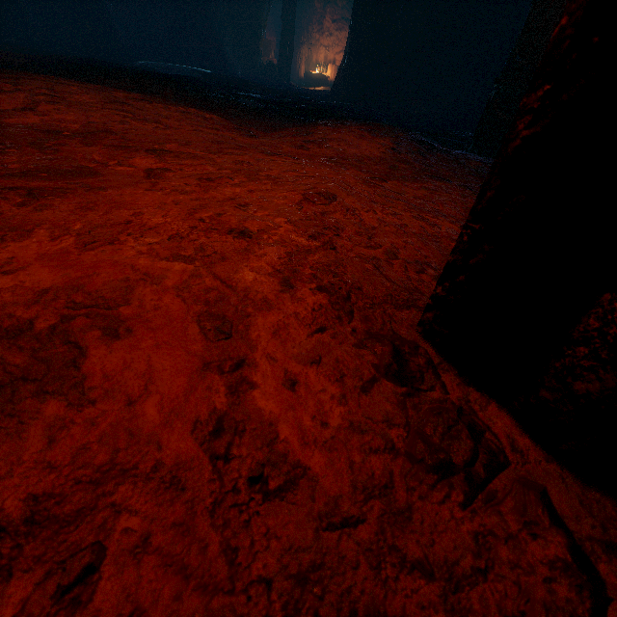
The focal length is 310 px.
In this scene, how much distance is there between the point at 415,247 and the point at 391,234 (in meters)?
0.11

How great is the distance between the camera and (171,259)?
77cm

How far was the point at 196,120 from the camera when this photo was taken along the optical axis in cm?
260

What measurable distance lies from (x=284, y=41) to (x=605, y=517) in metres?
16.2

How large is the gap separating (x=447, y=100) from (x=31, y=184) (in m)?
8.64

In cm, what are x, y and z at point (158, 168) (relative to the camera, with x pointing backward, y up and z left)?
(-151, 69, 73)

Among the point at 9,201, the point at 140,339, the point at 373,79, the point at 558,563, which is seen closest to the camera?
the point at 558,563

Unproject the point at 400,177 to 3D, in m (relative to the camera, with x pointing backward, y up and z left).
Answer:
(-2.25, 0.95, -0.67)

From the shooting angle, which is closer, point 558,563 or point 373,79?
point 558,563

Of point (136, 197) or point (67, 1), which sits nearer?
point (136, 197)

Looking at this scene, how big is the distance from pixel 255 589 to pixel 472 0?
9.31m

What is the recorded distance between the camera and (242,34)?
1127 cm

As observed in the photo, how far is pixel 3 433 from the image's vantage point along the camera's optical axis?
43 centimetres

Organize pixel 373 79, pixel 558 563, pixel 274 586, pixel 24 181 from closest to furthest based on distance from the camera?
pixel 274 586 < pixel 558 563 < pixel 24 181 < pixel 373 79

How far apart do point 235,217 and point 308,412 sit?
0.79 meters

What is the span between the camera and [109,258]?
0.78 metres

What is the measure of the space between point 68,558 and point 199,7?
13.2 meters

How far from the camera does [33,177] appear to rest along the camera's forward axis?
3.98 feet

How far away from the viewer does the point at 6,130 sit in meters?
1.63

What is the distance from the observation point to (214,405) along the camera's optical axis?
521 mm

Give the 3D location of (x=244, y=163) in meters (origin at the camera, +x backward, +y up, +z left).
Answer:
(-1.75, 0.82, 0.36)

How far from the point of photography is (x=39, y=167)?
132 cm

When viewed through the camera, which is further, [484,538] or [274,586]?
[484,538]
